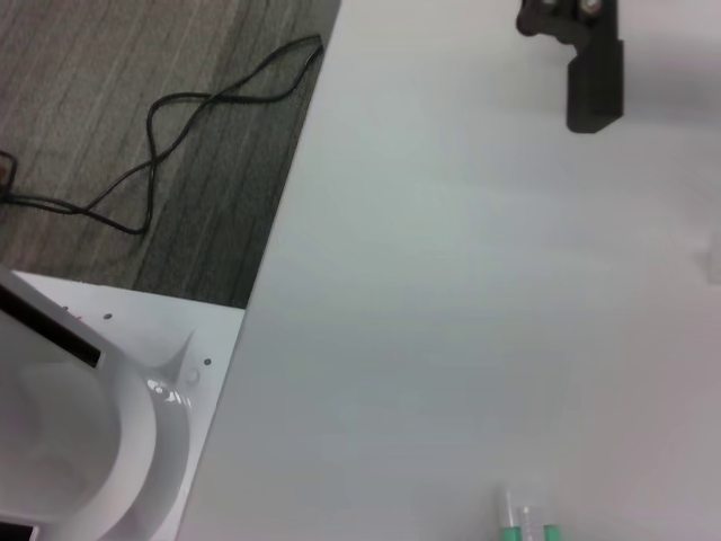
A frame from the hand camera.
The spot at (599, 213) appears at a camera distance of 23.5 cm.
In this image, the depth of the spot at (224, 221) is roughly 106.4 cm.
Taking depth into account, the spot at (535, 145) and the spot at (664, 81) are 5.4 cm apart.
Comparing the spot at (633, 467) with the spot at (664, 81), the object at greater depth is the spot at (664, 81).
